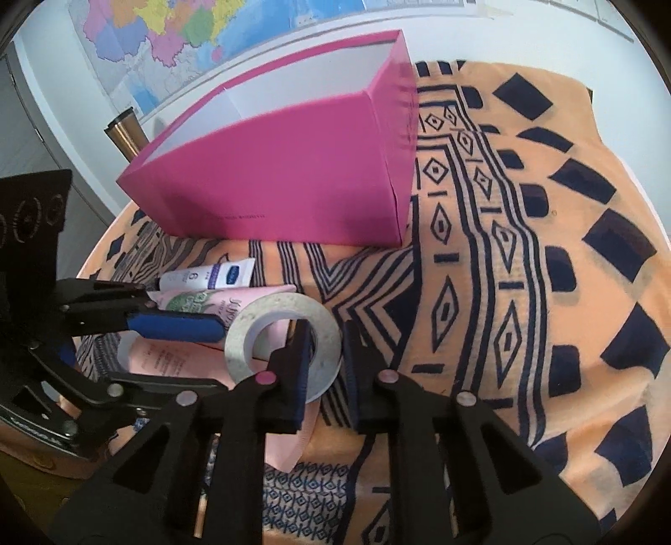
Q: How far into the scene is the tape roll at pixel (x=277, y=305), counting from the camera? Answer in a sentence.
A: From the viewpoint of this photo, the tape roll at pixel (x=277, y=305) is 0.127 m away.
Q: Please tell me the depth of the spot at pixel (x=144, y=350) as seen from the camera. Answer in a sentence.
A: The camera sees the spot at pixel (x=144, y=350) at a depth of 0.143 m.
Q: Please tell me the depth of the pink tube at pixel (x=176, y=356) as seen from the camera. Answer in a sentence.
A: The pink tube at pixel (x=176, y=356) is at a depth of 0.137 m.
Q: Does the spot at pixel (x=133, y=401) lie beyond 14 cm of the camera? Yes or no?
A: No.
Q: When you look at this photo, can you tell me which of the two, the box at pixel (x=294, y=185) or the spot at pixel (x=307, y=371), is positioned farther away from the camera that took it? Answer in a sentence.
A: Of the box at pixel (x=294, y=185) and the spot at pixel (x=307, y=371), the more distant from the viewpoint is the box at pixel (x=294, y=185).
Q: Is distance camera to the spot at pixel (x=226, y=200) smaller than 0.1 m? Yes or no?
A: No.
